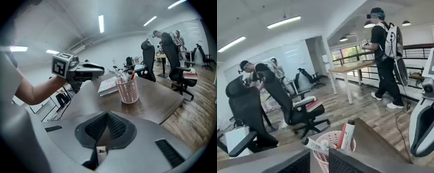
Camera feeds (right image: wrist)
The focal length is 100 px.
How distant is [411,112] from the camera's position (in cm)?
136.9

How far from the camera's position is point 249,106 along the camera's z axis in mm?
762

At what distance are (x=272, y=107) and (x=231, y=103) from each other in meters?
2.764

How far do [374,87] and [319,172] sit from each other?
2.928 meters

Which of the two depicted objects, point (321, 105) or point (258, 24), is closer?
point (321, 105)

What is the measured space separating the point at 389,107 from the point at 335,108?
44.46 inches

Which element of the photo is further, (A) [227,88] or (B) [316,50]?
(B) [316,50]

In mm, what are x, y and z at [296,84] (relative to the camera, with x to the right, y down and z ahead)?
(-1323, -93, 4509)

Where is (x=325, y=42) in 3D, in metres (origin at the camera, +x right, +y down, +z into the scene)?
(-0.001, -2.179, 4.826)

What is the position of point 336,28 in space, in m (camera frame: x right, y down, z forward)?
(0.452, -2.337, 3.824)

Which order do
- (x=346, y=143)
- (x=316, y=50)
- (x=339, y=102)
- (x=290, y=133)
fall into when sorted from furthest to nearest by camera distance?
1. (x=316, y=50)
2. (x=339, y=102)
3. (x=290, y=133)
4. (x=346, y=143)

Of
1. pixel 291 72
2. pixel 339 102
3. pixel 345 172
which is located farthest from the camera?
pixel 291 72

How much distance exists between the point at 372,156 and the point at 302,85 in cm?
460.9

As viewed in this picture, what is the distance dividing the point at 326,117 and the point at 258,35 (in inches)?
179.94

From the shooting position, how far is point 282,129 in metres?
1.894

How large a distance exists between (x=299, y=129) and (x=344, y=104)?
1176 mm

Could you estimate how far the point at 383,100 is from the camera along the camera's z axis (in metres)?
2.008

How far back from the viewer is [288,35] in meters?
4.257

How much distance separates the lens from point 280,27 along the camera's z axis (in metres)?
4.035

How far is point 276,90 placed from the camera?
1.210 meters

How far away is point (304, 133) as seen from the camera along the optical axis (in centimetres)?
142.3

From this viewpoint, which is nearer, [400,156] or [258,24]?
[400,156]

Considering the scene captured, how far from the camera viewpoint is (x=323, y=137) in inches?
8.19
